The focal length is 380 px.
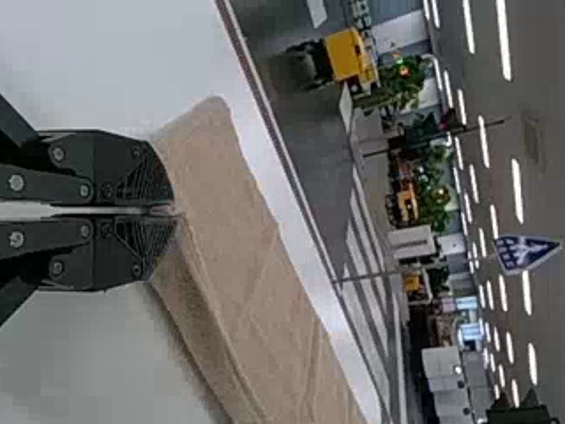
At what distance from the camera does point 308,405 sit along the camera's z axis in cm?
53.2

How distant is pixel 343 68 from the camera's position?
4.550 metres

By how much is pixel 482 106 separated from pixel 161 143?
902.9 cm

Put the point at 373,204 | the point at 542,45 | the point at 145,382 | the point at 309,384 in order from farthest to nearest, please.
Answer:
the point at 373,204
the point at 542,45
the point at 309,384
the point at 145,382

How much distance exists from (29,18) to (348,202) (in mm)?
5340

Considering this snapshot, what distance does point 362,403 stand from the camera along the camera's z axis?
2.661 feet

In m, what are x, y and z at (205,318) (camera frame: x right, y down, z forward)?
(-0.072, 0.102, 0.368)

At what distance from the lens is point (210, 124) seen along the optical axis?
18.29 inches

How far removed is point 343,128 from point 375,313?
312.0 centimetres

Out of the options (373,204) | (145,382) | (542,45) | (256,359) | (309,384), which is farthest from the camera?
(373,204)

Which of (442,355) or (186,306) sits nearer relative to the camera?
(186,306)

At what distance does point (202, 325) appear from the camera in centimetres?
36.8

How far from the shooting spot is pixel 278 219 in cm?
59.8

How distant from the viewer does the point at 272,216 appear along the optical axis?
56.7cm

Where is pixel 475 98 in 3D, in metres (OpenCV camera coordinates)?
(4.403, -2.593, 8.427)

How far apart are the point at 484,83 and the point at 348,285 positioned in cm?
547.7

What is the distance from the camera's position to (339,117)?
6.402m

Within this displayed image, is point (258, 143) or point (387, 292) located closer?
point (258, 143)

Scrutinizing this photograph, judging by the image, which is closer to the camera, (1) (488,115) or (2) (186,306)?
(2) (186,306)

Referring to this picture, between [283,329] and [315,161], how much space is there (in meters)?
3.818

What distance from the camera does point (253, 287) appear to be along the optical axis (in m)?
0.470

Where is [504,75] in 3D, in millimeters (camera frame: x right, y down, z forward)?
(3452, -2132, 5729)

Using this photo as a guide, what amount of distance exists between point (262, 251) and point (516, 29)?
19.567 feet
